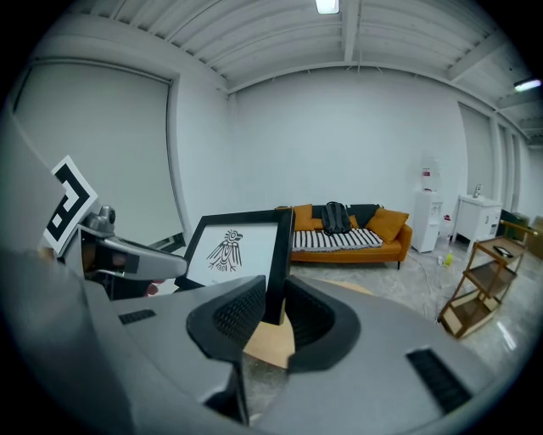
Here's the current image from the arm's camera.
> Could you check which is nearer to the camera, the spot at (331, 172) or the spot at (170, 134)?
The spot at (170, 134)
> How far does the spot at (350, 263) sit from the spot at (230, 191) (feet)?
About 6.5 feet
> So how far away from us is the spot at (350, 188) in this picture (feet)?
About 5.1 feet
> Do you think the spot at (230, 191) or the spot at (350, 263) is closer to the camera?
The spot at (350, 263)
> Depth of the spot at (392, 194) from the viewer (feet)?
About 4.4 feet
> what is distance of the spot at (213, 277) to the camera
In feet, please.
About 0.4 feet
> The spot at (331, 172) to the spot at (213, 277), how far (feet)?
About 6.0 feet
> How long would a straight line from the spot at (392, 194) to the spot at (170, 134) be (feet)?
About 9.4 feet
